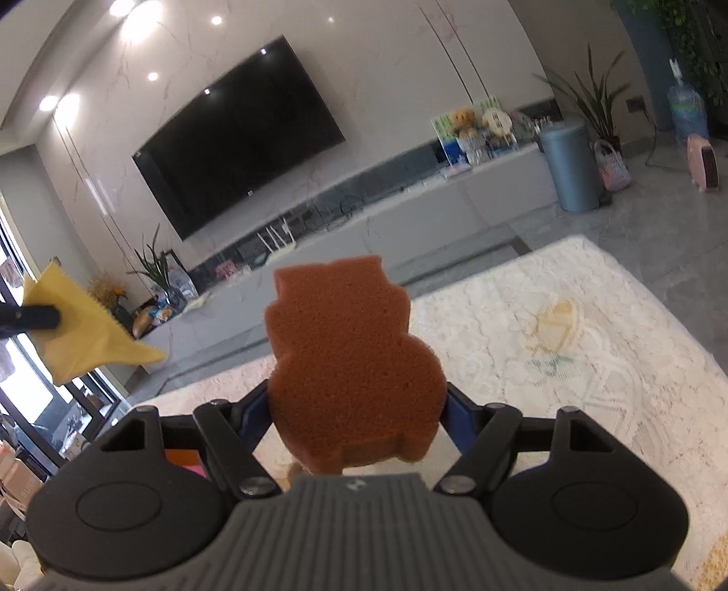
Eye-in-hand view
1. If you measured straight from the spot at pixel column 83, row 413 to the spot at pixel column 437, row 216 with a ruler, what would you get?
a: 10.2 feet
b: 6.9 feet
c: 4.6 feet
a: 10.2 feet
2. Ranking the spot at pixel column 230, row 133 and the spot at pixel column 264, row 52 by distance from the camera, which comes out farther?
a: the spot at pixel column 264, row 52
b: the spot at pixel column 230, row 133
b: the spot at pixel column 230, row 133
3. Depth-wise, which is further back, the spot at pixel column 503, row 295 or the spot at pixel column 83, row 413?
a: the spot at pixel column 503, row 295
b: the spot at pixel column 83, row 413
b: the spot at pixel column 83, row 413
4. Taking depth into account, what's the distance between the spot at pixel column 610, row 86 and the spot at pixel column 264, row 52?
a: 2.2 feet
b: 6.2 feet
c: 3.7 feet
b: 6.2 feet
